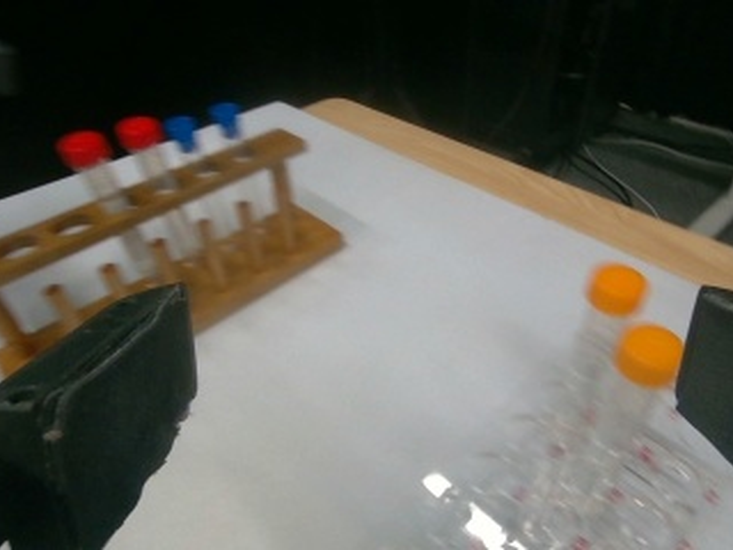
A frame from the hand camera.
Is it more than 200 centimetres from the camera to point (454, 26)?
no
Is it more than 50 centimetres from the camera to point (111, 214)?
no
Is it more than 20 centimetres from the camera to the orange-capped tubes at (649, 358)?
no
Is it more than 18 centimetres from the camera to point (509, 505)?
yes
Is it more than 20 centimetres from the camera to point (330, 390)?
yes
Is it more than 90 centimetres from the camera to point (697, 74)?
yes
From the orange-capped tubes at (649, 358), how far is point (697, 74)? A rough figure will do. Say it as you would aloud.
two hundred twelve centimetres
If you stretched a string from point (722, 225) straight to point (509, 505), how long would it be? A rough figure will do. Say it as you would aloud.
one hundred forty-nine centimetres
